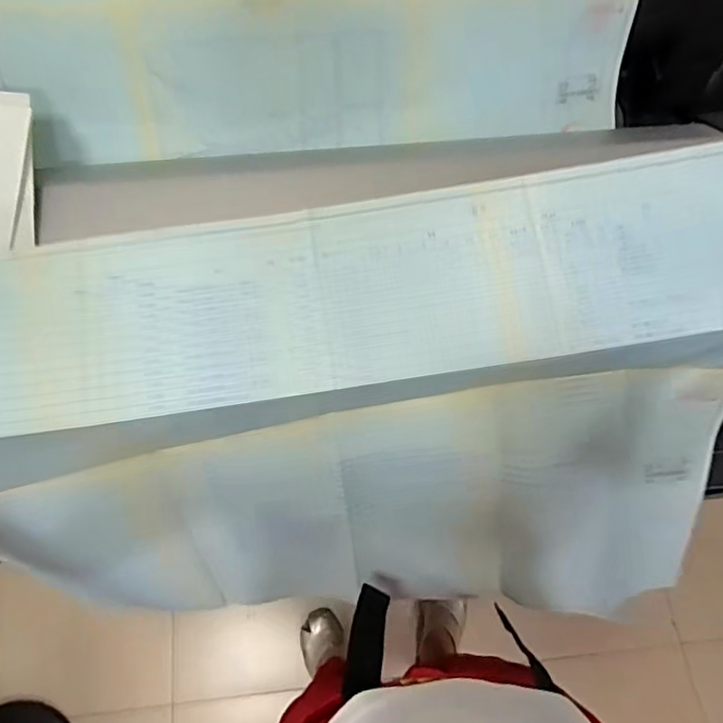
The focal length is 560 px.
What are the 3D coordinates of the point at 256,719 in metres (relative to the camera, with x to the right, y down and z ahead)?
(-0.259, 0.867, 1.378)

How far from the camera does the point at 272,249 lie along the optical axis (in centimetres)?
43.5

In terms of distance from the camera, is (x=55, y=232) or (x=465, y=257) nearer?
(x=465, y=257)

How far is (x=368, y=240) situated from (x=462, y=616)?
3.980ft

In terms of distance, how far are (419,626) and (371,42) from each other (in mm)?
1242

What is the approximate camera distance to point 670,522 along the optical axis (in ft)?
2.205

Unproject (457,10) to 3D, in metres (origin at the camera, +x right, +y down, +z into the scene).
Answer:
(0.121, -0.449, 0.710)

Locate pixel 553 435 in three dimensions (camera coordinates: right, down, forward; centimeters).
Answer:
(20.3, 7.8, 61.2)

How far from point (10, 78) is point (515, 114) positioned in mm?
665

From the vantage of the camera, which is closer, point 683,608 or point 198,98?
point 198,98

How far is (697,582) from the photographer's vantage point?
4.470ft

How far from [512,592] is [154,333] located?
0.538m

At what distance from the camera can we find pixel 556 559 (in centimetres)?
67.1

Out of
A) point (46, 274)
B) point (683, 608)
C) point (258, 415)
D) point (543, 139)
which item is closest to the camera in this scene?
point (46, 274)

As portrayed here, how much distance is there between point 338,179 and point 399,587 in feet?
1.792

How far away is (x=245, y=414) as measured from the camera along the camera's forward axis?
1.803ft

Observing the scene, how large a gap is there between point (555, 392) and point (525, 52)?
46.9 centimetres

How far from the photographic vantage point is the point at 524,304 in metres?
0.432

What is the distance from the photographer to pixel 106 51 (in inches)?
26.87

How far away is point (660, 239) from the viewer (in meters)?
0.441

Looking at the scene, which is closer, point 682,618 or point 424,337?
point 424,337

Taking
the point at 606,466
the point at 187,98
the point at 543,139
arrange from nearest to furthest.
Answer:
the point at 606,466, the point at 187,98, the point at 543,139

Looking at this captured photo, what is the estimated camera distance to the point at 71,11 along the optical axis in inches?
25.82
